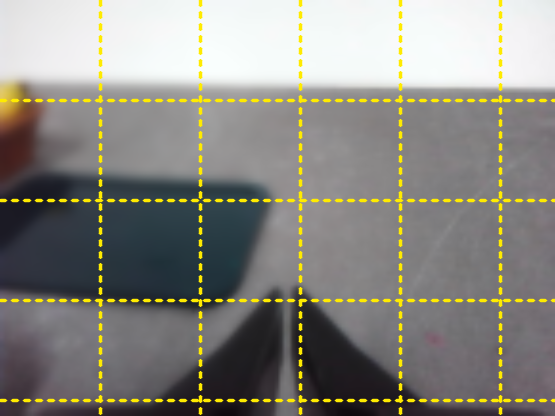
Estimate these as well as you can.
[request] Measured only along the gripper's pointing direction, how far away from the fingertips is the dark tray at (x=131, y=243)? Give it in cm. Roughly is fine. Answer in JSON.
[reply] {"estimate_cm": 20}
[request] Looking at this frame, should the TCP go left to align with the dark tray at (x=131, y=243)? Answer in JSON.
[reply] {"estimate": true}
